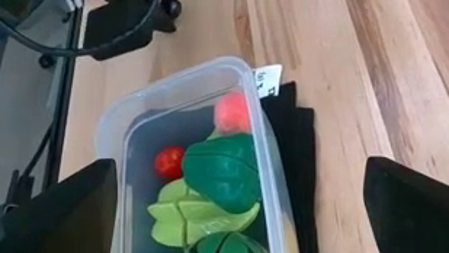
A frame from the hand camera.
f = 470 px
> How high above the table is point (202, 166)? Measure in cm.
8 centimeters
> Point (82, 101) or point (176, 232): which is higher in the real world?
point (176, 232)
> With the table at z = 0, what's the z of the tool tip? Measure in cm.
21 centimeters
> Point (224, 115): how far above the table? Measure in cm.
7 centimeters
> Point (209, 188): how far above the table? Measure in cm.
7 centimeters
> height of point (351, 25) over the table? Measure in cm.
0 centimeters
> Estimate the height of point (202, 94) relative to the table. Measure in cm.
7 centimeters
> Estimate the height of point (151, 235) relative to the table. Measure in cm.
4 centimeters
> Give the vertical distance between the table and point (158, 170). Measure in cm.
4 centimeters
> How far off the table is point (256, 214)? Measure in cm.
5 centimeters
